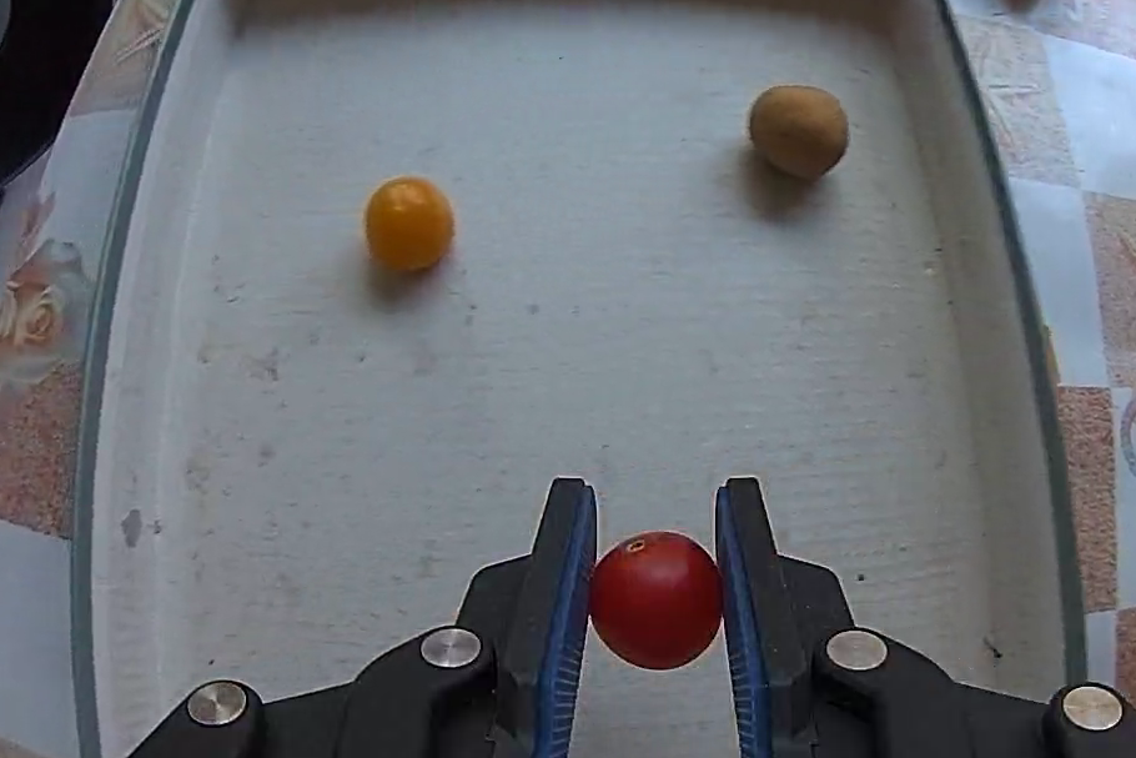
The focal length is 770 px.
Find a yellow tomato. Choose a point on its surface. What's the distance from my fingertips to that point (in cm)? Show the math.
Where the fingertips would meet: at (655, 504), depth: about 13.1 cm
Yellow tomato: at (408, 225), depth: about 16.7 cm
Forward = object depth - fingertip depth = 16.7 - 13.1 = 3.6 cm
Right of the fingertips: about -5.6 cm
Down from the fingertips: about -5.2 cm
Straight-line distance = sqrt(forward^2 + right^2 + down^2) = sqrt(3.6^2 + (-5.6)^2 + (-5.2)^2) = 8.4 cm
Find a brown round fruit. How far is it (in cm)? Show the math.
Pixel: (797, 130)
Edge pixels: (748, 133), (849, 133)
Size in pixels = 849 - 748 = 101 px
True size: about 2.5 cm
Depth = focal length * true size / size in pixels = 770 * 2.5 / 101 = 19.1 cm
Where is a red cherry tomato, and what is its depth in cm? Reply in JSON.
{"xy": [654, 600], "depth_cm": 10.3}
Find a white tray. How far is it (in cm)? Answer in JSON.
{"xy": [998, 225], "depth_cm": 17.2}
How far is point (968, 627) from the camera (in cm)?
16.5
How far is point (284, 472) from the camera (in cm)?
16.0
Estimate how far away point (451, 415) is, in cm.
16.9
